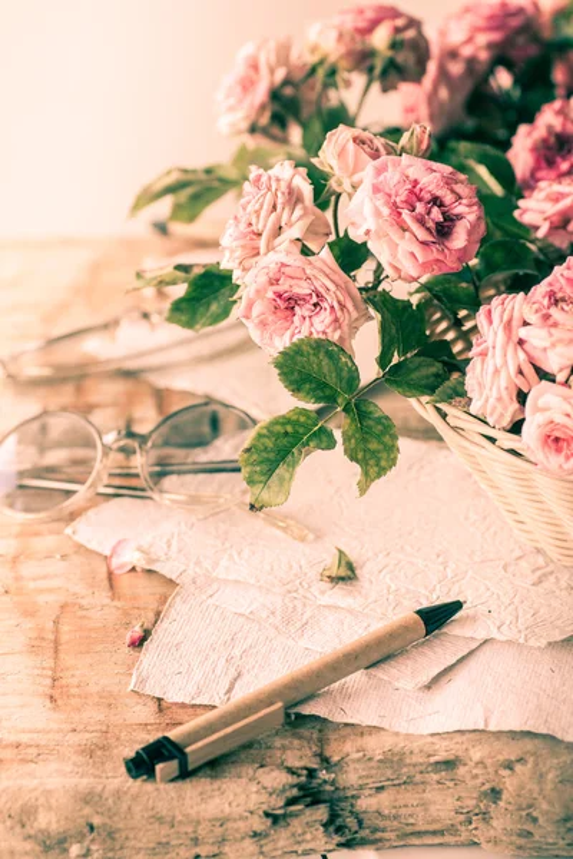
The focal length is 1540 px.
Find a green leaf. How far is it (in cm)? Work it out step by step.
Location: (185, 183)
Endpoints: (136, 196), (232, 172)
Size in pixels = sqrt((232 - 136)^2 + (196 - 172)^2) = 99 px
Actual size: about 4.7 cm
Distance from the camera = focal length * actual size / size in pixels = 1540 * 4.7 / 99 = 73.1 cm
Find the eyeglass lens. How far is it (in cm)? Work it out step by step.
Location: (198, 451)
Endpoints: (153, 491), (244, 414)
Size in pixels = sqrt((244 - 153)^2 + (491 - 414)^2) = 119 px
Actual size: about 5.1 cm
Distance from the camera = focal length * actual size / size in pixels = 1540 * 5.1 / 119 = 66.0 cm
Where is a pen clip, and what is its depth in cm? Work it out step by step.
Location: (222, 742)
Endpoints: (155, 776), (284, 709)
Size in pixels = sqrt((284 - 155)^2 + (776 - 709)^2) = 145 px
Actual size: about 4.7 cm
Distance from the camera = focal length * actual size / size in pixels = 1540 * 4.7 / 145 = 49.9 cm
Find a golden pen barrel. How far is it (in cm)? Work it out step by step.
Location: (300, 682)
Endpoints: (156, 768), (423, 622)
Size in pixels = sqrt((423 - 156)^2 + (768 - 622)^2) = 304 px
Actual size: about 10.2 cm
Distance from the camera = focal length * actual size / size in pixels = 1540 * 10.2 / 304 = 51.7 cm
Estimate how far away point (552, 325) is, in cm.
49.8
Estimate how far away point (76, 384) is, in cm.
73.6
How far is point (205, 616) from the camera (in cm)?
56.3
